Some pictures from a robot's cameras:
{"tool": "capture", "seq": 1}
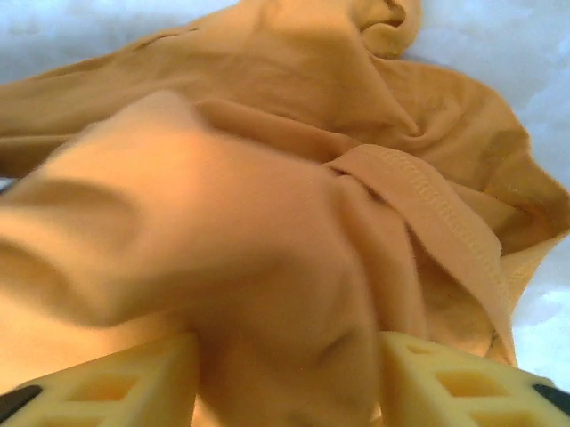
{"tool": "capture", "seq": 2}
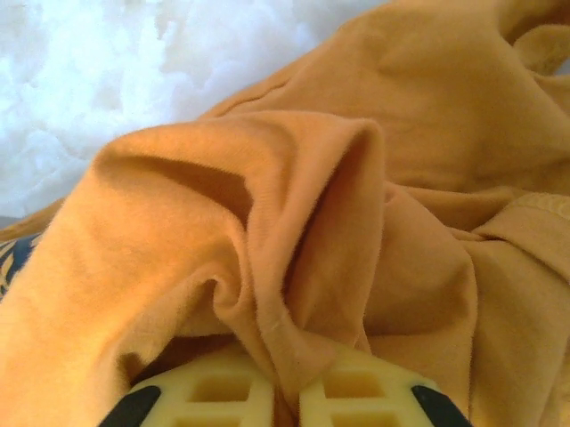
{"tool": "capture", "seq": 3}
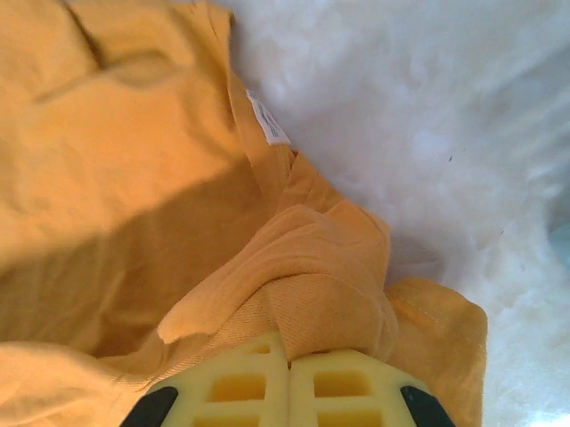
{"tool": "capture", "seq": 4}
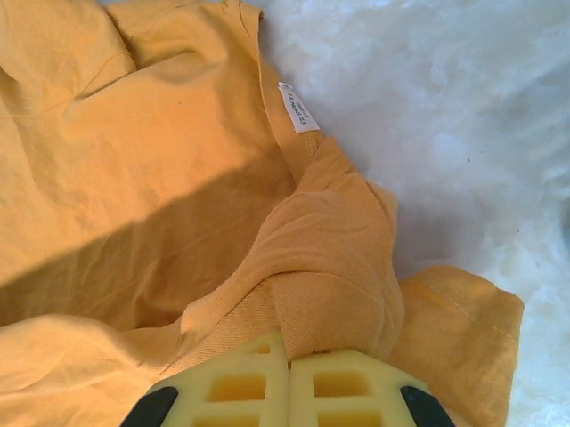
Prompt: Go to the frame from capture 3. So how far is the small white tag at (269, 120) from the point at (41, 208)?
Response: 0.215 m

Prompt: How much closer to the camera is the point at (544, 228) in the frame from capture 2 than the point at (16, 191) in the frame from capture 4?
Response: 0.230 m

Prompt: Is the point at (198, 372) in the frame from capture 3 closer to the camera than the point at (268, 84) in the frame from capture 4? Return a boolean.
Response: true

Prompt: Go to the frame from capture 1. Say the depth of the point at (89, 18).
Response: 0.201 m

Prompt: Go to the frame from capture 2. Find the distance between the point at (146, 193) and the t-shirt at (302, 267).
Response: 0.036 m

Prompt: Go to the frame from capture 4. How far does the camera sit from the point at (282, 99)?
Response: 0.236 m

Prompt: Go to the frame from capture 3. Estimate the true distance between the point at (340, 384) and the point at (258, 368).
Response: 0.017 m

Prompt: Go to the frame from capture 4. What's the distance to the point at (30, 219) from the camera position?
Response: 0.322 m

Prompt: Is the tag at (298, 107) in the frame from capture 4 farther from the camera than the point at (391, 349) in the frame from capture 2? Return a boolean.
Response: true

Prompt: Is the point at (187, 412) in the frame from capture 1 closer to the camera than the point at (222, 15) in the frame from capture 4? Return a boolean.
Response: true

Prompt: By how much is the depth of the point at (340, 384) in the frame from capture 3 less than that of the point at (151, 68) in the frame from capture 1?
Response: 0.106 m

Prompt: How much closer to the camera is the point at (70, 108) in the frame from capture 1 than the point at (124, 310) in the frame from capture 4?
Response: 0.101 m

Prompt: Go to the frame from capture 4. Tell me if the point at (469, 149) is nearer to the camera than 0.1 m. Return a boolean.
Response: false

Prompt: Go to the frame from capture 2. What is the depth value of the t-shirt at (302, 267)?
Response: 0.075 m

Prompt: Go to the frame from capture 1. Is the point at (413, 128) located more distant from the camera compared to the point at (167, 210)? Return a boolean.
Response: true

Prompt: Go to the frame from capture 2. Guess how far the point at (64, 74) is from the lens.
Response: 0.200 m

